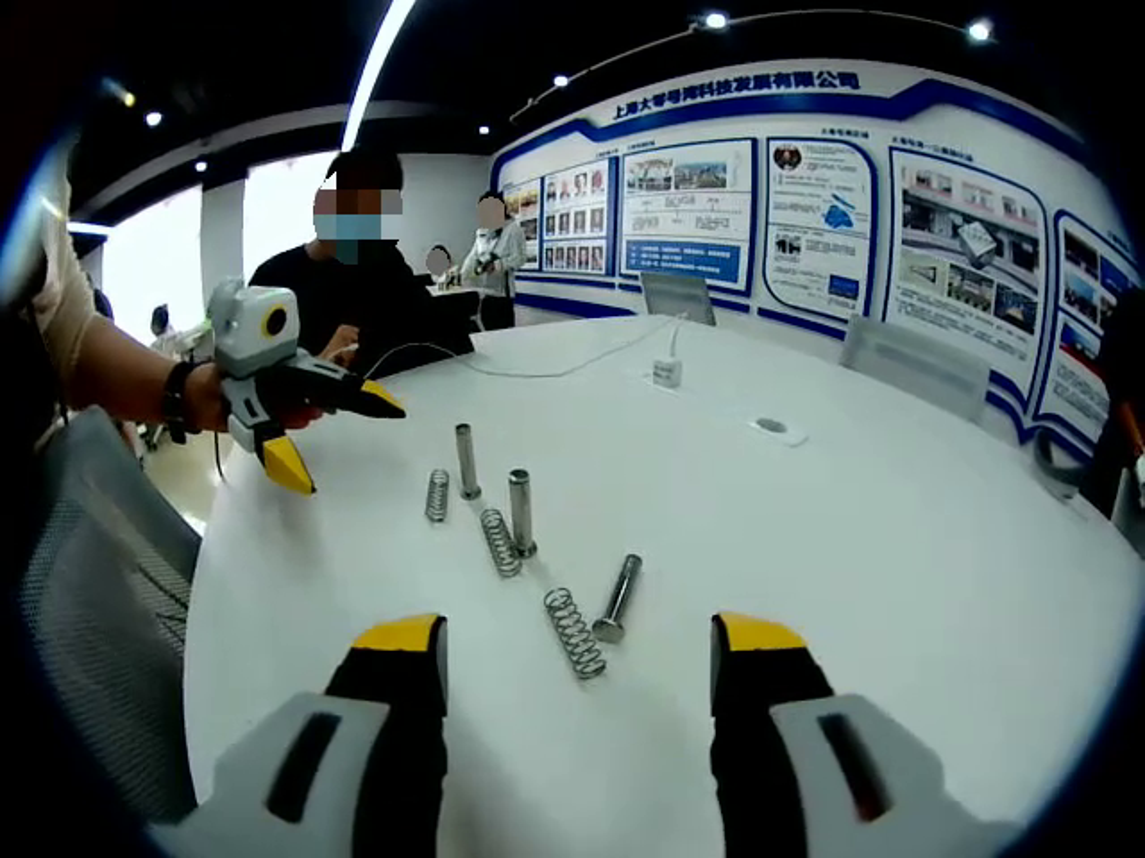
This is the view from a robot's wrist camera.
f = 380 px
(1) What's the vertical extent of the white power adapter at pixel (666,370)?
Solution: I'd say 3.7 cm.
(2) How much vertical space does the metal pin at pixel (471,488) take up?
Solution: I'd say 5.6 cm.
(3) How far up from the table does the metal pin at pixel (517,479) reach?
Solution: It stands 5.7 cm high.
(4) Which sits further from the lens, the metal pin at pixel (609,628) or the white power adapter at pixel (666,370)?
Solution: The white power adapter is the farther one.
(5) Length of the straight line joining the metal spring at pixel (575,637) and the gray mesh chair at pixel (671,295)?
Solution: Close to 163.9 cm.
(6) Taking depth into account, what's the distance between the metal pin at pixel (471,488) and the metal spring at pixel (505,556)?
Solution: Around 7.6 cm, point to point.
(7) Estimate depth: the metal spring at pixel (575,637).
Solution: 17.5 cm from the camera.
